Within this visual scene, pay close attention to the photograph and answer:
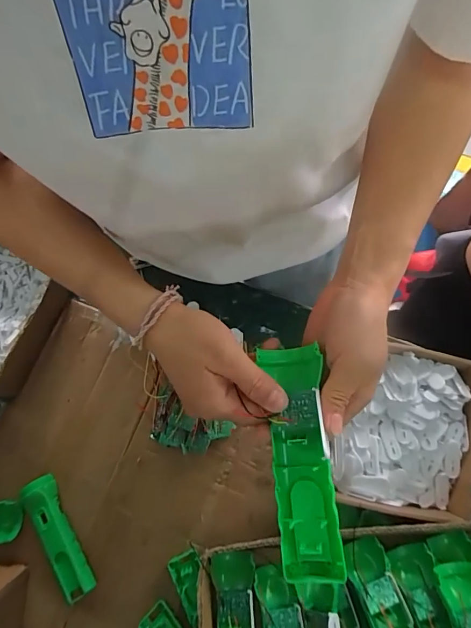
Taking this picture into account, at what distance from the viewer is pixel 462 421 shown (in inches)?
20.34

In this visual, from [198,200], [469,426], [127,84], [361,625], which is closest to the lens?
[127,84]

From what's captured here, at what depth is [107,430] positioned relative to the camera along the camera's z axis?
1.872 feet

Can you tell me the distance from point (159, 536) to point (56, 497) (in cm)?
15.8

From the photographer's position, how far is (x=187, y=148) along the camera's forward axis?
207mm

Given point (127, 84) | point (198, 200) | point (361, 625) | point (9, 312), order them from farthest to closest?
point (9, 312) → point (361, 625) → point (198, 200) → point (127, 84)

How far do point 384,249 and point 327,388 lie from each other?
0.112m

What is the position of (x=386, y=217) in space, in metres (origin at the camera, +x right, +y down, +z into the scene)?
(0.114, -0.073, 0.290)

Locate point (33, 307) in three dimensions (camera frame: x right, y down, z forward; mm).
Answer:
(-305, -10, 581)

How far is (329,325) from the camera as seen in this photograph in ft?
0.942

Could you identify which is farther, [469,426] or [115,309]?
[469,426]

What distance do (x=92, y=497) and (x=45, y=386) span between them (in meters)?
0.176

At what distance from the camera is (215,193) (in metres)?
0.246

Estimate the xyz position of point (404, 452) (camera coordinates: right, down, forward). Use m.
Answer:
(0.222, 0.183, 0.507)

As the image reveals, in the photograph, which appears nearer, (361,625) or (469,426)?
(361,625)

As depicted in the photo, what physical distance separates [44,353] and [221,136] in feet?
1.649

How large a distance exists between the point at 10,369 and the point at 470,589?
61.5 cm

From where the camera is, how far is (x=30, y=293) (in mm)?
590

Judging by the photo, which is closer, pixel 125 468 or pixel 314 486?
pixel 314 486

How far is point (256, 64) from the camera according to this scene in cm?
17.5

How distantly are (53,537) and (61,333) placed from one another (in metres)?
0.285

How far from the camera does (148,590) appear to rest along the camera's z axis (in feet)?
1.707

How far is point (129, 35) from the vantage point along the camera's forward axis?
0.176 meters
